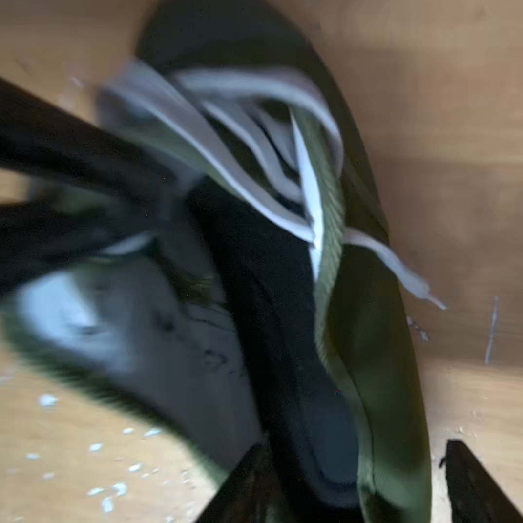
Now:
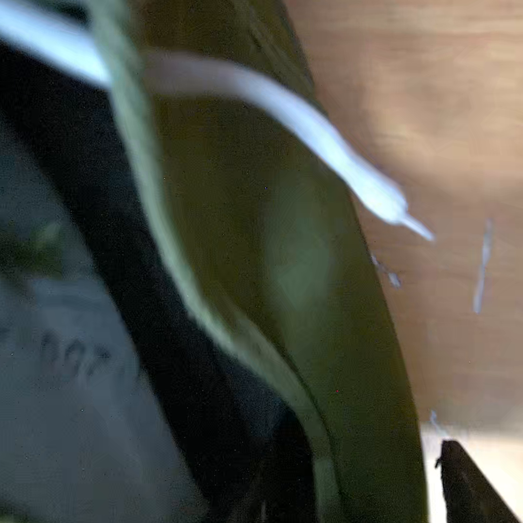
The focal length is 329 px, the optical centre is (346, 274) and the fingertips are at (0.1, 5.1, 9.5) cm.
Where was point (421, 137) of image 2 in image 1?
[446, 236]
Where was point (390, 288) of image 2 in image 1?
[421, 343]
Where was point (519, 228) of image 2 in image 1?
[519, 302]
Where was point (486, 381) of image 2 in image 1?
[493, 417]
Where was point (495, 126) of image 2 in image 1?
[501, 230]
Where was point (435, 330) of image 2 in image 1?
[454, 375]
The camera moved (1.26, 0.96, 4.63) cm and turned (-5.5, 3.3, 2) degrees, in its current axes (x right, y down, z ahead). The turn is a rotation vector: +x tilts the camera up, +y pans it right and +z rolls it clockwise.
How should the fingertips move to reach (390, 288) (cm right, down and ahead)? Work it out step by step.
Match in image 1: (421, 343)
Lens distortion: small, but non-square pixels can throw off triangulation
Depth by eye ≈ 12.3 cm
Right of the camera = (x - centre x) · depth / focal length = (390 - 346) · 12.3 / 329 = 1.6 cm
Down from the camera = (y - centre y) · depth / focal length = (288 - 274) · 12.3 / 329 = 0.5 cm
Offset = (right, down, depth) - fingertips = (1.6, 0.5, 12.3) - (0.1, 5.1, 9.5) = (1.5, -4.6, 2.8) cm
Is that point where the fingertips would close? no
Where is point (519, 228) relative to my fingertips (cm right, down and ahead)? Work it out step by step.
Match in image 1: (519, 302)
Lens distortion: small, but non-square pixels can throw off triangulation
Depth by eye ≈ 11.8 cm
Right of the camera = (x - centre x) · depth / focal length = (519 - 346) · 11.8 / 329 = 6.2 cm
Down from the camera = (y - centre y) · depth / focal length = (228 - 274) · 11.8 / 329 = -1.6 cm
Offset = (right, down, depth) - fingertips = (6.2, -1.6, 11.8) - (0.1, 5.1, 9.5) = (6.1, -6.7, 2.3) cm
Is that point where the fingertips would close? no
